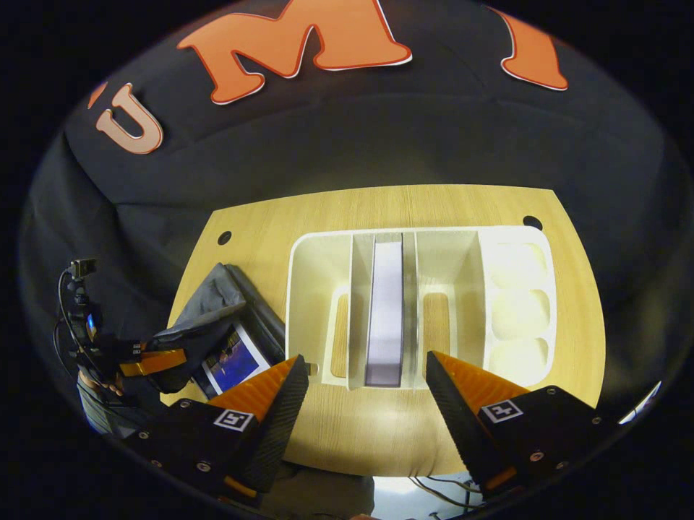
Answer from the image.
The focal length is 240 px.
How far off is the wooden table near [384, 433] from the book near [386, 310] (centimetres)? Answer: approximately 30.5cm
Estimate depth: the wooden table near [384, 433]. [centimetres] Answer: approximately 28.6cm
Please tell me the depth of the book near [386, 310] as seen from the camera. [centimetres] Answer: approximately 19.0cm
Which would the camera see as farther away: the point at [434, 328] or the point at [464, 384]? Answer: the point at [434, 328]
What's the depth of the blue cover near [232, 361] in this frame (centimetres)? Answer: approximately 37.0cm
